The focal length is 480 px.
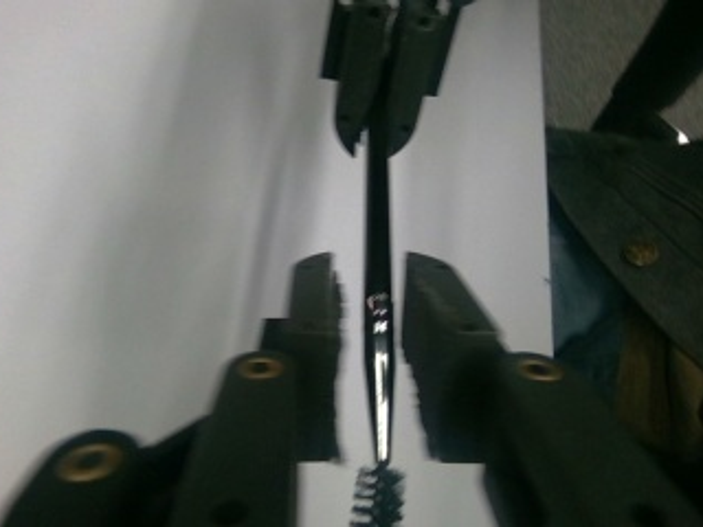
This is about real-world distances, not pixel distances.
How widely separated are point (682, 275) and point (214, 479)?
290 millimetres

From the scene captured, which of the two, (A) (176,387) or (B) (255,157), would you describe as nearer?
(A) (176,387)

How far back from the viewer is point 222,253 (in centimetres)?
19.4

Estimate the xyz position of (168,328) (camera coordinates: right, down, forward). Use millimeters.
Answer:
(-72, 25, 183)

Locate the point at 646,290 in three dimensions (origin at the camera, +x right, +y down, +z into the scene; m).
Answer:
(0.162, 0.015, 0.270)

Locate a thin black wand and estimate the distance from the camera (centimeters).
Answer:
[374, 220], 11.4 centimeters

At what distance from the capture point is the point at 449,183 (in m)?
0.213

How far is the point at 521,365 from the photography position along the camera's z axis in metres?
0.075

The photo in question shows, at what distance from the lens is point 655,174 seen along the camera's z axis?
11.58 inches

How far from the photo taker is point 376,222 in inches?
4.48

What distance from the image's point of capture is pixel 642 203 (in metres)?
0.287

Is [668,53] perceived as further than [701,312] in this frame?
Yes

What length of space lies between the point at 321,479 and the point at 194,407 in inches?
2.14

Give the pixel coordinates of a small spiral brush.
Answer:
(378, 495)

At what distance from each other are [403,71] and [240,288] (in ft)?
0.351

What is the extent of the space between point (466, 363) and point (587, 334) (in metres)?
0.255

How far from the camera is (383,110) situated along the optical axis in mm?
133

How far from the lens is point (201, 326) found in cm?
18.4

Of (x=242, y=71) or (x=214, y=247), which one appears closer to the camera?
(x=214, y=247)
